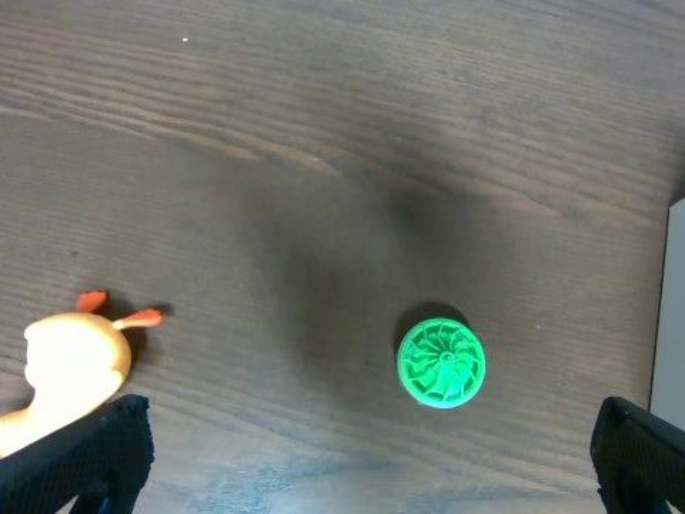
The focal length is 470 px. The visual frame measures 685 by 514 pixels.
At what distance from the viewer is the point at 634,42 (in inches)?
14.89

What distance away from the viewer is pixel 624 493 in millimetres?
77

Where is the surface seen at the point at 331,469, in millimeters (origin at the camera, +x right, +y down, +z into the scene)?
(-6, 125, 272)

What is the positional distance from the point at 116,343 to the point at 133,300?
0.043 meters

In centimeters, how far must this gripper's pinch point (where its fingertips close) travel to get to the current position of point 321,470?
20.0

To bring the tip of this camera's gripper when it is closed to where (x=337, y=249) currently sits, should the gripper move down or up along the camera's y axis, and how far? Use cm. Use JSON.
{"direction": "up", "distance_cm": 3.9}

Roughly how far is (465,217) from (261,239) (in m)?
0.143

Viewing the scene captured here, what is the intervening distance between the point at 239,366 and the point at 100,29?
291mm

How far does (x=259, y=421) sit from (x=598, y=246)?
0.258 m

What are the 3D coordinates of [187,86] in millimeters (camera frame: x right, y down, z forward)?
(-117, -130, 358)

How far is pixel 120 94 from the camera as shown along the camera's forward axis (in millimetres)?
355

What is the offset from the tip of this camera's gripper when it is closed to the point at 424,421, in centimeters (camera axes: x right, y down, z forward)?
(4.6, 6.7, 18.6)

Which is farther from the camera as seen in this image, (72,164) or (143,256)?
(72,164)

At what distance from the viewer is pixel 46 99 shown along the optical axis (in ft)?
1.157

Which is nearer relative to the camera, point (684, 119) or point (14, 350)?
point (14, 350)

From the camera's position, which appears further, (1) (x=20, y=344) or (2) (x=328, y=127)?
(2) (x=328, y=127)

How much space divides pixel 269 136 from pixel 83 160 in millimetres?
131

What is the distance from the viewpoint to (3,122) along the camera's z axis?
34.6 cm

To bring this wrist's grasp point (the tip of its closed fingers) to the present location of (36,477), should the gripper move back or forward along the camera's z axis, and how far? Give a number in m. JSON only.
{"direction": "back", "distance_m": 0.024}

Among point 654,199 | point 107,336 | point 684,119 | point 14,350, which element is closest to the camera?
point 107,336

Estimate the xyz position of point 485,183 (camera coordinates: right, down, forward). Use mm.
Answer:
(105, -54, 334)

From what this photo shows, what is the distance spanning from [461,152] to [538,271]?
4.10 inches

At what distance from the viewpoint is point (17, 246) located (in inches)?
12.40

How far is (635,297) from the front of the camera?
1.008 feet

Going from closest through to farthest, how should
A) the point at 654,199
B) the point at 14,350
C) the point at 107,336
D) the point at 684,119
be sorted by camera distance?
the point at 107,336 → the point at 14,350 → the point at 654,199 → the point at 684,119

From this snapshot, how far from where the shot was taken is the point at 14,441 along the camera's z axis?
244mm

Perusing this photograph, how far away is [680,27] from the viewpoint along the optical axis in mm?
384
